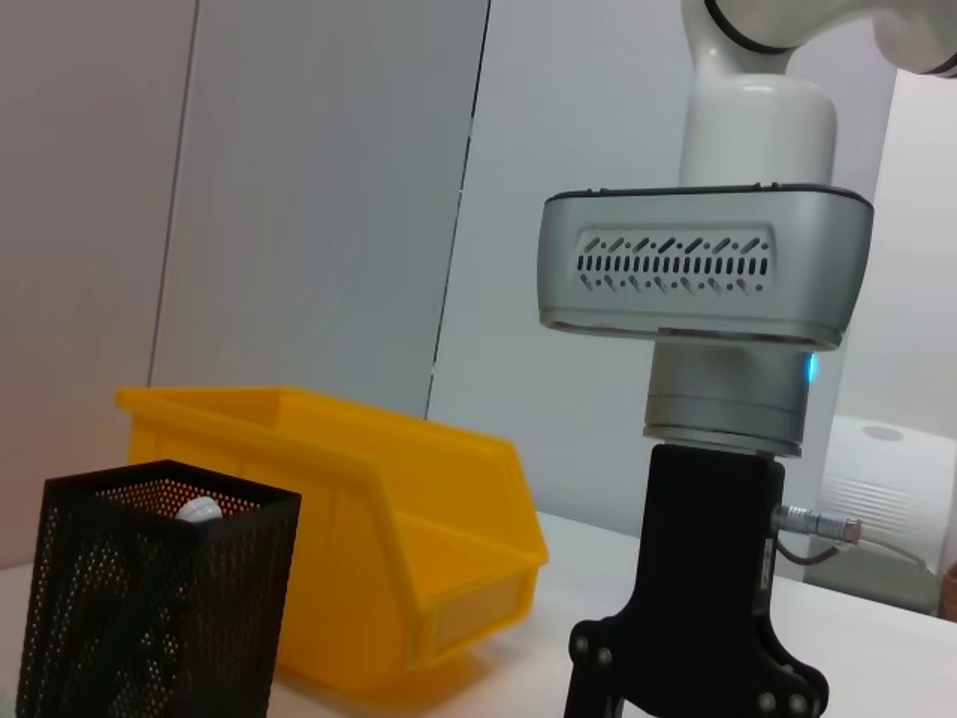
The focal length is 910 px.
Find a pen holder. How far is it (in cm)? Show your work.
Position in the image: (150, 599)
Edge pixels: (32, 581), (281, 613)
Span in pixels = √((281 - 32)² + (613 - 581)²) = 251 px
Physical span ≈ 9.7 cm
Depth = focal length × physical span / span in pixels = 910 × 9.7 / 251 = 35.2 cm
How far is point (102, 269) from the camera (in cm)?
57.8
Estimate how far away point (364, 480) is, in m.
0.43
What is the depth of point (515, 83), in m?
0.95
